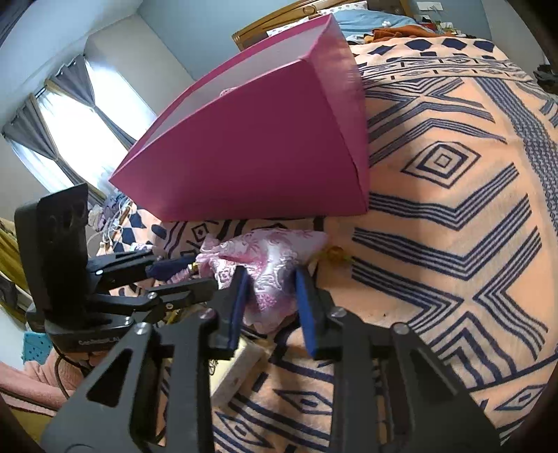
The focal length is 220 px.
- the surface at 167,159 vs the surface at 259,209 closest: The surface at 167,159
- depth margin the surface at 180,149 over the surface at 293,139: 3.0 cm
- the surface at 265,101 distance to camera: 8.4 cm
